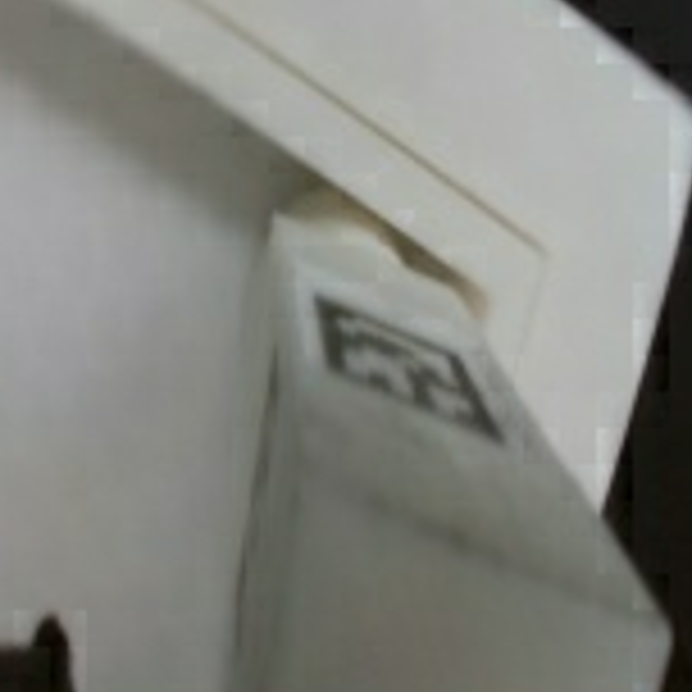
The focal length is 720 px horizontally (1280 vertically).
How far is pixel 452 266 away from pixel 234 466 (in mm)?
52

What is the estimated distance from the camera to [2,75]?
0.129 metres

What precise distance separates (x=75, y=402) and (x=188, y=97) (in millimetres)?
41

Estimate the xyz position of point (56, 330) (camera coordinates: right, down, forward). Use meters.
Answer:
(-0.056, -0.002, 0.137)

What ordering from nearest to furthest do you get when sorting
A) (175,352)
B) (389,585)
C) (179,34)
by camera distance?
1. (389,585)
2. (179,34)
3. (175,352)

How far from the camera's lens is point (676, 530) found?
6.35 inches

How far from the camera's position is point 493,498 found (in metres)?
0.065

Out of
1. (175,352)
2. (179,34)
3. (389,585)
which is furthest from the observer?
(175,352)

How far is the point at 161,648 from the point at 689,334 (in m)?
0.116

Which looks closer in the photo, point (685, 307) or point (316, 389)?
point (316, 389)

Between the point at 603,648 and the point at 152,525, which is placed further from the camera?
the point at 152,525

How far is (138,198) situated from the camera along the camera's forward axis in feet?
0.442

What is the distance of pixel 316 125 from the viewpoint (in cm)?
11.2

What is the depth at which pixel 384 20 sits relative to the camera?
0.363 ft

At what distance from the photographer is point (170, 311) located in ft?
0.455

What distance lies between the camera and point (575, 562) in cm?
6.2

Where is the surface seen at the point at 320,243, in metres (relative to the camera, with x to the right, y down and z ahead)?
(-0.004, -0.009, 0.112)

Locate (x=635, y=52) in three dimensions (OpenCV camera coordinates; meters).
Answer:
(0.057, -0.033, 0.144)

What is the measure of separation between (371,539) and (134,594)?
0.104m

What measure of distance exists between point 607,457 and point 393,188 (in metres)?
0.046

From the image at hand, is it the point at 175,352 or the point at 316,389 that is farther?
the point at 175,352

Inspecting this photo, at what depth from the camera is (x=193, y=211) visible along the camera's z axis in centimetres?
13.6

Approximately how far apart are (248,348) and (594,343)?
63 millimetres
